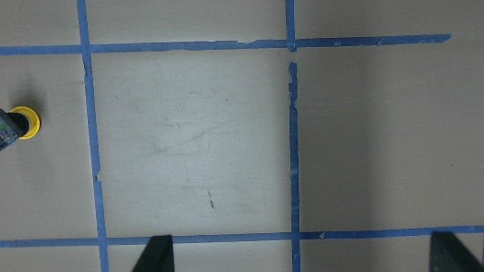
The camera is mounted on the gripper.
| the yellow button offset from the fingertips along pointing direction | 334 mm |
